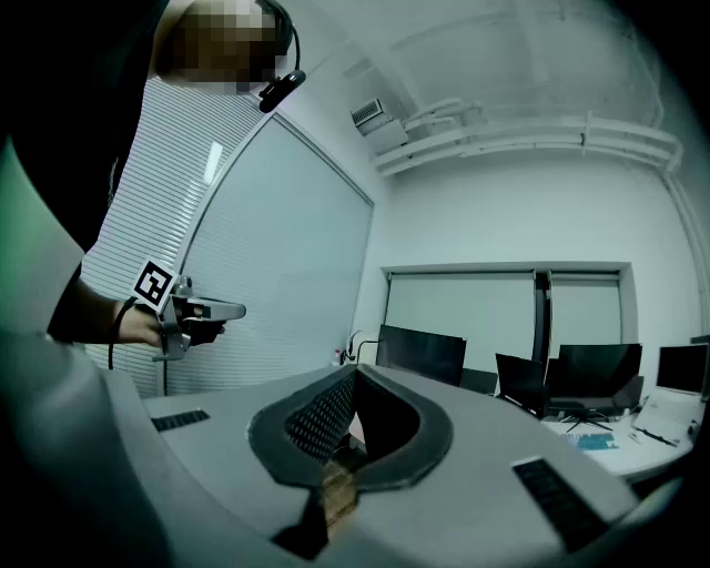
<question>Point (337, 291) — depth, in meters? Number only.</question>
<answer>1.237</answer>
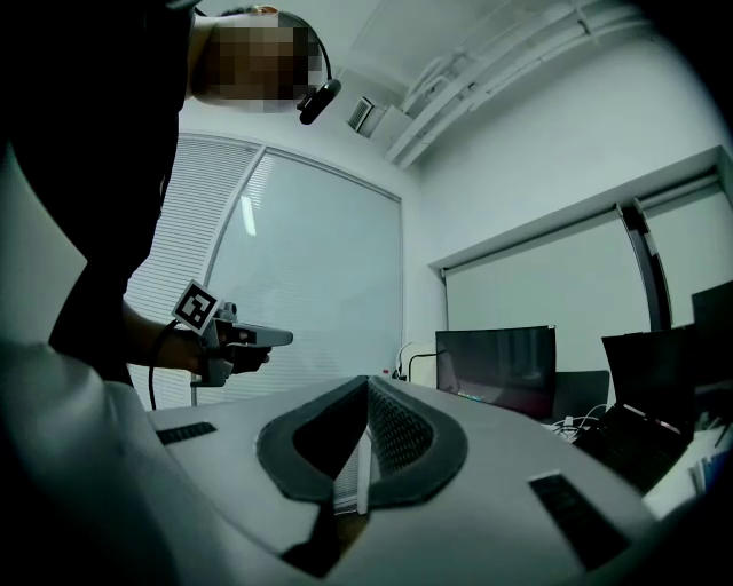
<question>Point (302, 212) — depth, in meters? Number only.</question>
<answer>0.980</answer>
